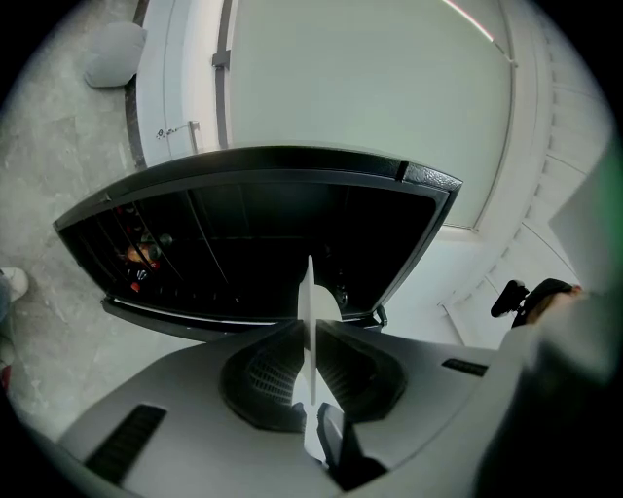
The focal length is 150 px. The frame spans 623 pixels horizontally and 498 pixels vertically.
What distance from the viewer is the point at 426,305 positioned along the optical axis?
4.619 ft

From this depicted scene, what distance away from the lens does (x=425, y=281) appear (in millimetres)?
1062

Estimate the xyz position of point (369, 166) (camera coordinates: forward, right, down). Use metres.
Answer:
(0.123, 0.053, -0.077)

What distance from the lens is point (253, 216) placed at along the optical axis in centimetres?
45.5

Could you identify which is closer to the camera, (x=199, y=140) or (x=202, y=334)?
(x=202, y=334)

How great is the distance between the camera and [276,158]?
11.3 centimetres

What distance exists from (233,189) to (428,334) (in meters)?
2.05

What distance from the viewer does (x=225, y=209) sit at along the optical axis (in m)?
0.42

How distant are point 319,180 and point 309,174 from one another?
0.01 metres

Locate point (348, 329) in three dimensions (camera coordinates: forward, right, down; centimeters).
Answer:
(8.1, 2.1, 4.9)

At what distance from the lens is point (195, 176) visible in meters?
0.11

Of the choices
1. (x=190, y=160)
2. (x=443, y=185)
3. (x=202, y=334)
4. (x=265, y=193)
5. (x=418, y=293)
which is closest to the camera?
(x=190, y=160)

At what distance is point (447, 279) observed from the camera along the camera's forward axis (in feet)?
3.63

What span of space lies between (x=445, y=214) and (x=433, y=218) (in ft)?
0.07

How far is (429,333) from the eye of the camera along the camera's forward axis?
123.2 cm

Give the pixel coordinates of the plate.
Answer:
(310, 292)

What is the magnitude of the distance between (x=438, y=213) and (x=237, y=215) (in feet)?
1.67

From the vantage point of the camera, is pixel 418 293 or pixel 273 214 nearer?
pixel 273 214
